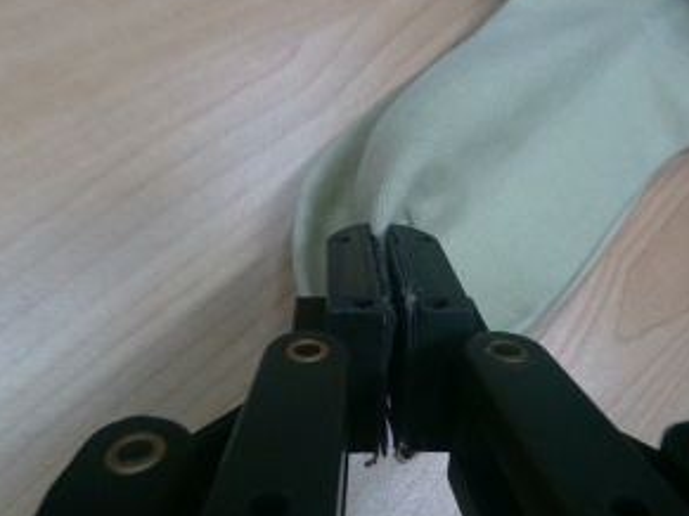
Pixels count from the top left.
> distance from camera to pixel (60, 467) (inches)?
Approximately 4.2 in.
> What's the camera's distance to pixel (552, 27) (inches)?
Approximately 6.6 in.
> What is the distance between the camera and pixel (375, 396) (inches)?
Approximately 3.1 in.
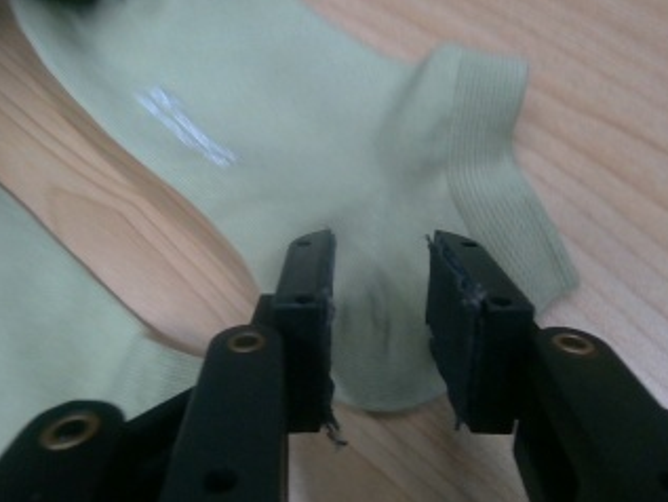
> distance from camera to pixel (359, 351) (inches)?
Approximately 3.7 in.
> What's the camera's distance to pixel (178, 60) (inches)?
Approximately 5.6 in.
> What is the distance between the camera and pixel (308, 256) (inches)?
Approximately 3.5 in.
